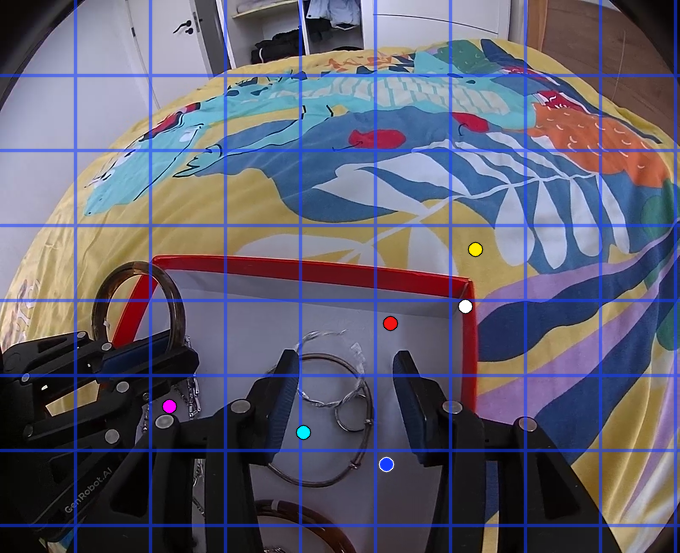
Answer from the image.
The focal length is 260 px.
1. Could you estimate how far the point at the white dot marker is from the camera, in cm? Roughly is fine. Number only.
11
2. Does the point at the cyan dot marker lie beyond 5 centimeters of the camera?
yes
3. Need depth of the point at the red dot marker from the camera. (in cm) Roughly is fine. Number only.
14
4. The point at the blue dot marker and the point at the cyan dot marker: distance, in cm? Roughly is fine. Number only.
4
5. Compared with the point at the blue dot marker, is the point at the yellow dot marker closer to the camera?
no
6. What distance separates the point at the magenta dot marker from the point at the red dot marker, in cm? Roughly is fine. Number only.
15
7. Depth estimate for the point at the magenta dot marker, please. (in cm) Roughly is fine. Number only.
13
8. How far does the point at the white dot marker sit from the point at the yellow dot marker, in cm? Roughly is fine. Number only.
6
